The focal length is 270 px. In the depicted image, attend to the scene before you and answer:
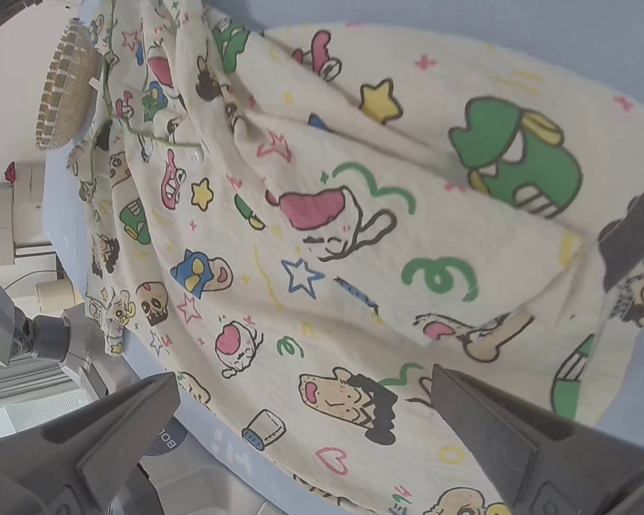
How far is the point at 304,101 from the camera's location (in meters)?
0.125

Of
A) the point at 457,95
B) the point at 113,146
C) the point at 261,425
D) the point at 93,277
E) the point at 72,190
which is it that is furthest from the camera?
the point at 72,190

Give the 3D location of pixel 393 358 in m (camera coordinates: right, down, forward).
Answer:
(0.034, 0.048, 0.127)

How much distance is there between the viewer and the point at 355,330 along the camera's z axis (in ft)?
0.449

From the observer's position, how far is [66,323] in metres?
0.385

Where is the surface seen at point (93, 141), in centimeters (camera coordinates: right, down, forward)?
(-28.0, -14.1, 25.4)

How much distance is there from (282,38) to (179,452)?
39.3 cm

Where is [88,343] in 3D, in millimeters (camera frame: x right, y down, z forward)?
(-418, 163, 387)

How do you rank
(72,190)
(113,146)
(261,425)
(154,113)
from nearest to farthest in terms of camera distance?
(261,425), (154,113), (113,146), (72,190)

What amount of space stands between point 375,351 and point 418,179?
8.0cm

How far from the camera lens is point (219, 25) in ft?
0.479

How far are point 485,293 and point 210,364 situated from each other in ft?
0.649

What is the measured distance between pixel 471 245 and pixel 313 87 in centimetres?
10.1

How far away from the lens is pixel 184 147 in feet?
0.622

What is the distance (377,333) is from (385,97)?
108 mm

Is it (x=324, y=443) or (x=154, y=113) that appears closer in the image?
(x=324, y=443)

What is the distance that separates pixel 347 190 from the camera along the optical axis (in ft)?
0.377

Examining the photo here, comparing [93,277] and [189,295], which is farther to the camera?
[93,277]

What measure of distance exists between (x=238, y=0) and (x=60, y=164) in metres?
0.705

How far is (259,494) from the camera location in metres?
0.200

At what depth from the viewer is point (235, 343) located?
0.611 ft

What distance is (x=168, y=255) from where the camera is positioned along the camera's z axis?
0.210m

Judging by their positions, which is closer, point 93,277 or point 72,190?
point 93,277
